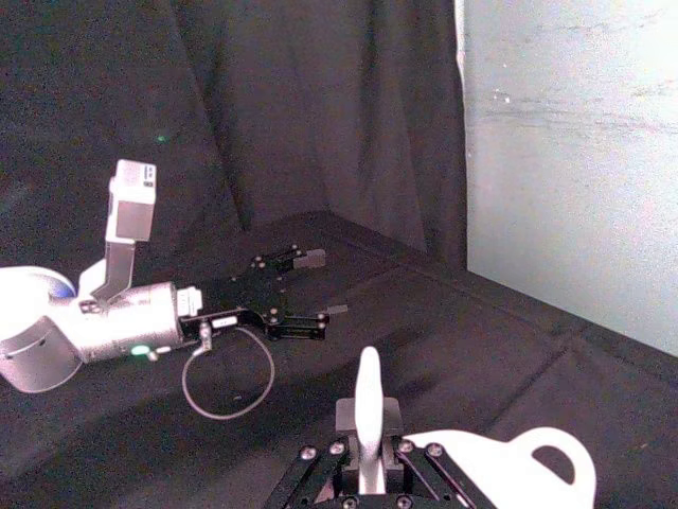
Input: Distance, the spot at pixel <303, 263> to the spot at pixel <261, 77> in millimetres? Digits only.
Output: 457
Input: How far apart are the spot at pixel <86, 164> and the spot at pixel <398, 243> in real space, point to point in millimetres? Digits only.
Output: 532
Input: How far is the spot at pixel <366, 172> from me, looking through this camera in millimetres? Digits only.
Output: 881
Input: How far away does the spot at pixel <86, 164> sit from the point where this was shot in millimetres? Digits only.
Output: 682
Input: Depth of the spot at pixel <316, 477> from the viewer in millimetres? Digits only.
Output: 113
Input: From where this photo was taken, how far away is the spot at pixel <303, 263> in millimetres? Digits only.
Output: 438
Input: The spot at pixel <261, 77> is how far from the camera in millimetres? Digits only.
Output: 742
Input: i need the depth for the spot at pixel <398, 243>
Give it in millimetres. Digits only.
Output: 697
